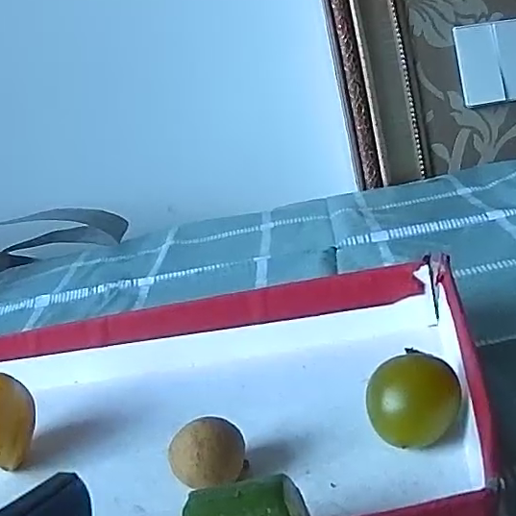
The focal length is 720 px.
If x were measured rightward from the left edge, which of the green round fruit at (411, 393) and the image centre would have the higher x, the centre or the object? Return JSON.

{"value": "the object"}

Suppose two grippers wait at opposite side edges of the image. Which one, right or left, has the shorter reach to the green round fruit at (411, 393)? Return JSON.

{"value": "right"}

